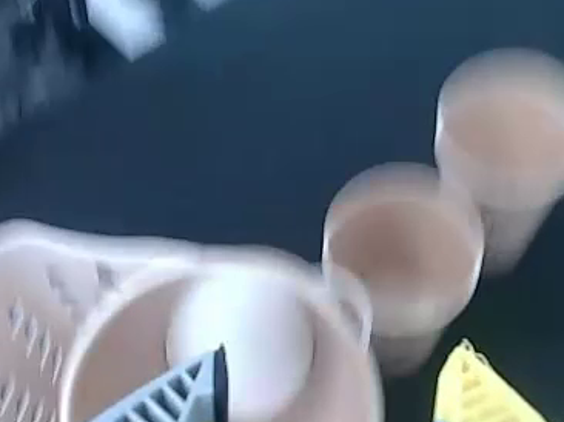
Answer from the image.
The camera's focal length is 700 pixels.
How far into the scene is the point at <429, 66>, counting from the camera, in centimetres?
About 56.8 centimetres
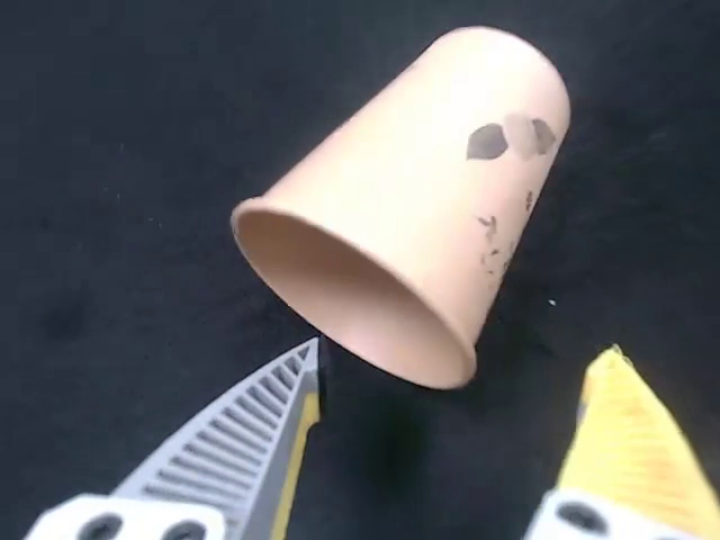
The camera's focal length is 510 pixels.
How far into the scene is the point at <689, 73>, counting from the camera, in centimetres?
About 19.7 centimetres
